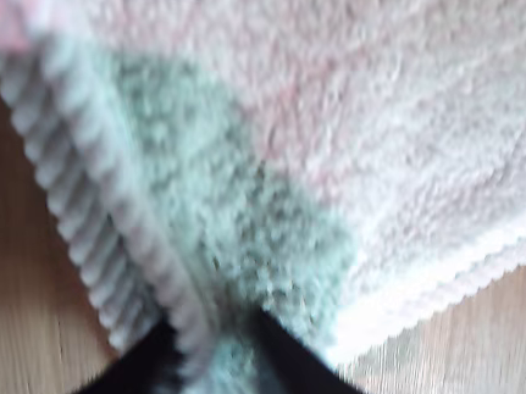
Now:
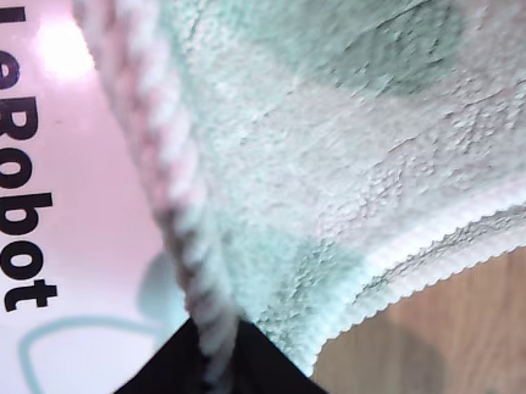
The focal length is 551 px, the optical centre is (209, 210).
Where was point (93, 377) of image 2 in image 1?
out of view
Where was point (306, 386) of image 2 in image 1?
on the gripper
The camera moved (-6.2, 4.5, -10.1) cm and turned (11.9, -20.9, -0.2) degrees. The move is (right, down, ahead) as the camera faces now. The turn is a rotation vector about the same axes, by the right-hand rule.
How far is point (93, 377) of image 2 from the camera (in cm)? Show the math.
In image 1: out of view, so can't triangulate
Depth ≈ 22.4 cm
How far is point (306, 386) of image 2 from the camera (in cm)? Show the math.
In image 1: it moves with the camera, so can't triangulate
Depth ≈ 9.3 cm
